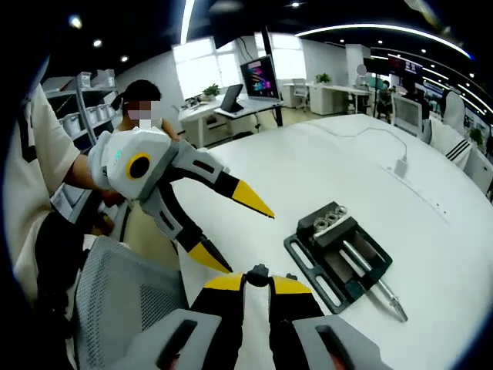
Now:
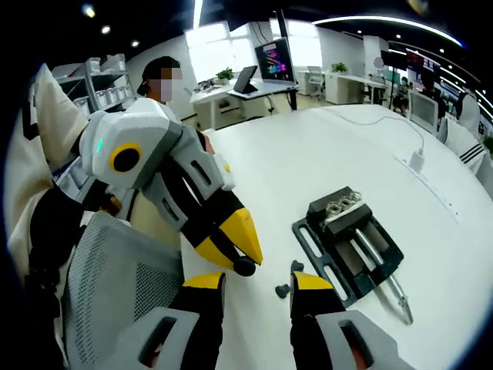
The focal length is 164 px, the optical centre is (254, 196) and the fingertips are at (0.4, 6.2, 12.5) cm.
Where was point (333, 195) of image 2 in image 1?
[320, 211]
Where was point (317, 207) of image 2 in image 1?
[306, 224]
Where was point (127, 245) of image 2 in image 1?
[130, 268]
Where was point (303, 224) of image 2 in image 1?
[294, 239]
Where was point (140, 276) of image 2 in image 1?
[144, 296]
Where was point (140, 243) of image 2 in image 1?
[142, 266]
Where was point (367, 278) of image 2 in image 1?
[358, 284]
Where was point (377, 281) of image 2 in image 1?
[367, 286]
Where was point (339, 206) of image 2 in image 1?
[326, 221]
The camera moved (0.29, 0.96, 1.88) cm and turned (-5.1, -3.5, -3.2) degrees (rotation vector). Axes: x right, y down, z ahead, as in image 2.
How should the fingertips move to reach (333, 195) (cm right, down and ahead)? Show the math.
Same point in image 1: (320, 211)
Lens distortion: small
Without the rotation = (320, 211) rotated by (5.1, 3.5, 3.2) degrees = (331, 201)
Disparity in y = 201 − 195 = 6 px, too small to triangulate
Estimated depth ≈ 22.6 cm
Right of the camera ≈ 11.9 cm
Down from the camera ≈ -0.1 cm
Offset = (right, down, depth) − fingertips = (11.9, -0.1, 22.6) − (0.4, 6.2, 12.5) = (11.5, -6.3, 10.1) cm
If I closed now, would that point be between the fingertips? no
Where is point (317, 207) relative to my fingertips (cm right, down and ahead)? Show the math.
Same point in image 1: (306, 224)
Lens distortion: small
Without the rotation = (306, 224) rotated by (5.1, 3.5, 3.2) degrees = (315, 213)
Disparity in y = 213 − 207 = 6 px, too small to triangulate
Estimated depth ≈ 21.4 cm
Right of the camera ≈ 8.7 cm
Down from the camera ≈ 1.6 cm
Offset = (right, down, depth) − fingertips = (8.7, 1.6, 21.4) − (0.4, 6.2, 12.5) = (8.3, -4.6, 8.9) cm
If I closed now, would that point be between the fingertips? no
